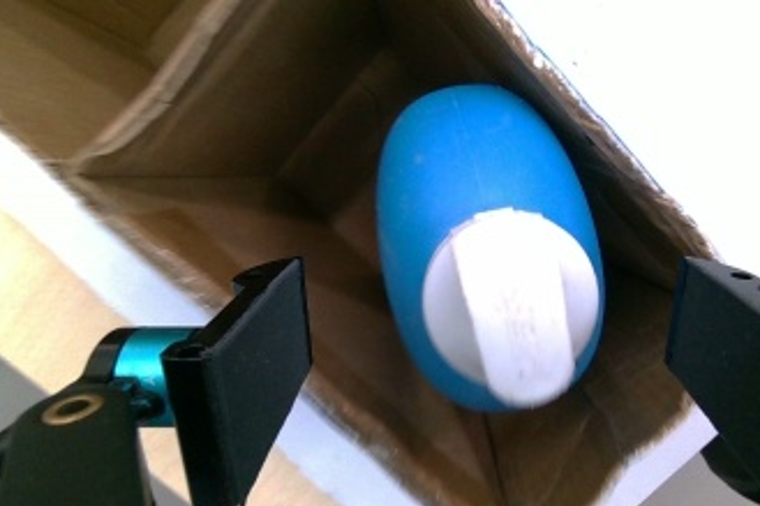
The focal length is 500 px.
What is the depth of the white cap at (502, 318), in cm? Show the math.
Actual size ≈ 3.1 cm
Edge pixels: (465, 373), (563, 230)
Apparent size = √((563 - 465)² + (373 - 230)²) = 173 px
Distance from the camera = focal length × actual size / apparent size = 500 × 3.1 / 173 = 9.0 cm
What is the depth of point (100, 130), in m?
0.15
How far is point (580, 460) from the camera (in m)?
0.15
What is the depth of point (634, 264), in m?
0.18
